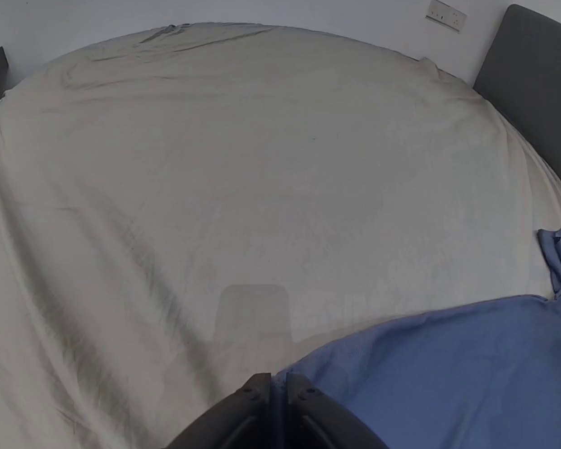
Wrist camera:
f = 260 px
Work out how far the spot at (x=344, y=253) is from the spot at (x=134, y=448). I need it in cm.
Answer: 23.2 cm
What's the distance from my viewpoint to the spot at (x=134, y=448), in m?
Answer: 0.108 m
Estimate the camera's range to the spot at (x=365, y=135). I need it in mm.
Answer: 352 mm
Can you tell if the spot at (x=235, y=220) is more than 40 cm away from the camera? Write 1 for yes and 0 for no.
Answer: 0
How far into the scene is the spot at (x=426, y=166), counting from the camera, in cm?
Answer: 33.3 cm
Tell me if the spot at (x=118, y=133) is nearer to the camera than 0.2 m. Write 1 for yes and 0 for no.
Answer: 0
